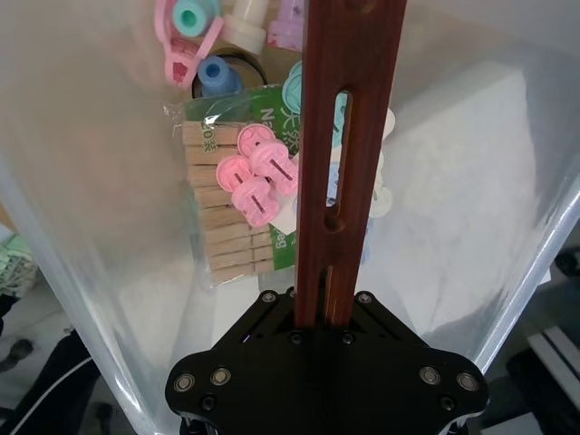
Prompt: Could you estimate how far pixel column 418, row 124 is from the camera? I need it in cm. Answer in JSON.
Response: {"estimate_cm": 31.3}

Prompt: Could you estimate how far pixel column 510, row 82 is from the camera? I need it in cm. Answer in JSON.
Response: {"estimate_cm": 29.9}

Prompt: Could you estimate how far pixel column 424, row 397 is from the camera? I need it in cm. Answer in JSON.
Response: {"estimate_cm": 10.2}

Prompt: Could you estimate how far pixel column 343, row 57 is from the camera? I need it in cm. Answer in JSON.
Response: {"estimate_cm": 7.8}

